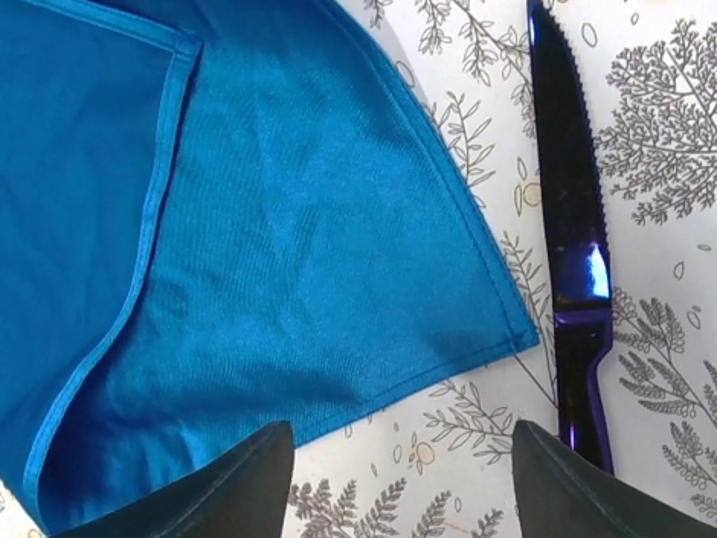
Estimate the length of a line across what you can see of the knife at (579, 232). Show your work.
Physical span: about 1.9 cm
Opposite edges: (547, 235), (606, 231)
Span in the image = sqrt((606 - 547)^2 + (235 - 231)^2) = 59 px
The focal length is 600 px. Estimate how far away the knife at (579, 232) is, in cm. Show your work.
Depth = focal length * physical span / span in the image = 600 * 1.9 / 59 = 19.3 cm
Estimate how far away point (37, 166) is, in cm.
27.5
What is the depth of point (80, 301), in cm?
27.3
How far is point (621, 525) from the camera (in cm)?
8.3
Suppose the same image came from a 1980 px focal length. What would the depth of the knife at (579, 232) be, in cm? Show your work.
Depth = focal length * physical span / span in the image = 1980 * 1.9 / 59 = 63.8 cm
